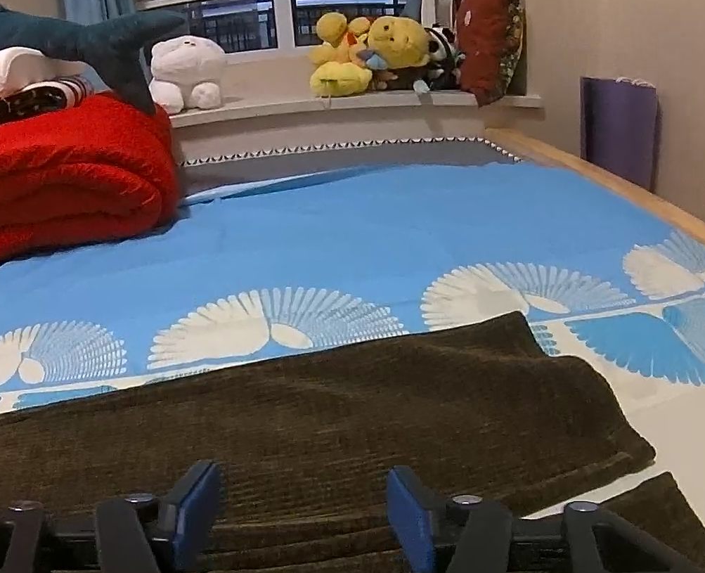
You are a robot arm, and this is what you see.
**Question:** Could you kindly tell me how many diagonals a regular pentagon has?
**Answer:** A regular pentagon has five diagonals.

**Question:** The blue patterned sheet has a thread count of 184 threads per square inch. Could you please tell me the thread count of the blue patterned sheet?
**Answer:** The blue patterned sheet has a thread count of 184 threads per square inch.

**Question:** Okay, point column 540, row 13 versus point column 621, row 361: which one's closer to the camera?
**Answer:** point column 621, row 361

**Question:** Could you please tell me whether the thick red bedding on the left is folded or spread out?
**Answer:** The thick red bedding is folded.

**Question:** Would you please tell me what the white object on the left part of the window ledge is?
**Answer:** It is a white stuffed toy that looks like a bear.

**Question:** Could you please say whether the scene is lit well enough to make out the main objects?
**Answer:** Yes, the scene is lit well enough to make out the main objects.

